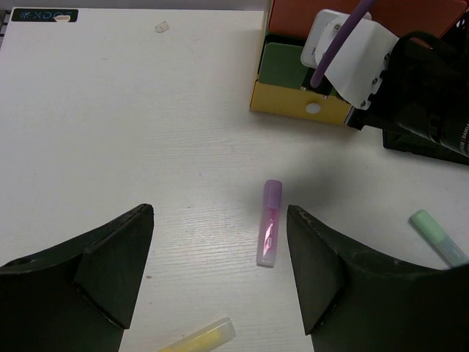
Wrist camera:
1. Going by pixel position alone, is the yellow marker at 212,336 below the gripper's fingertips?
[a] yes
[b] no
a
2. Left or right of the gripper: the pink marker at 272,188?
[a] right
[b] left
a
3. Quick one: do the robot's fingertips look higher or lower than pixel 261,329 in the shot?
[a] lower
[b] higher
b
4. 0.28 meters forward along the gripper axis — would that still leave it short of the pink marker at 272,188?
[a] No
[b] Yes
a
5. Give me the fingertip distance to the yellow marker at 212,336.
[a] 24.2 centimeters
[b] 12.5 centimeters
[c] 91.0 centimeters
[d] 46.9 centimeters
a
